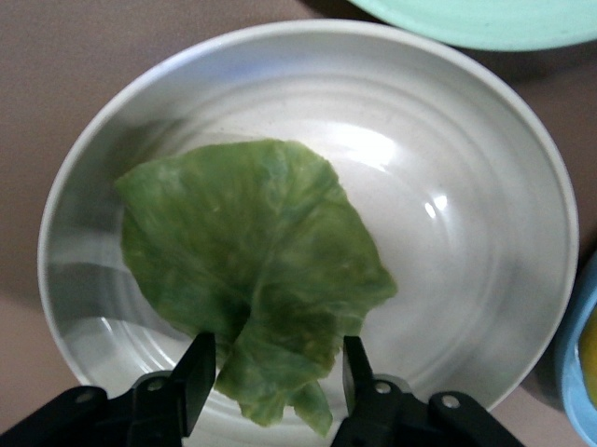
(1) Please find the distance between the beige plate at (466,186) and the gripper's fingertips. Give it in meters. Use a full sentence.
Solution: The distance separating the beige plate from the fingertips is 0.111 m.
(2) Is the fingertip distance to the lettuce shorter than 0.02 m? Reply YES or NO.
Solution: NO
